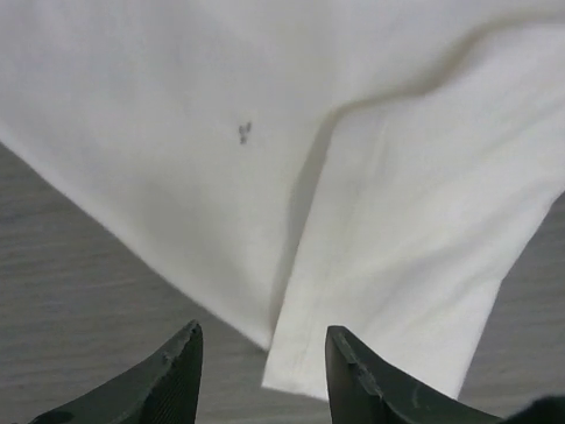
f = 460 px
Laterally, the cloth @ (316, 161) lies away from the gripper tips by 2 cm to the right.
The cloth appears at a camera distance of 22 cm.
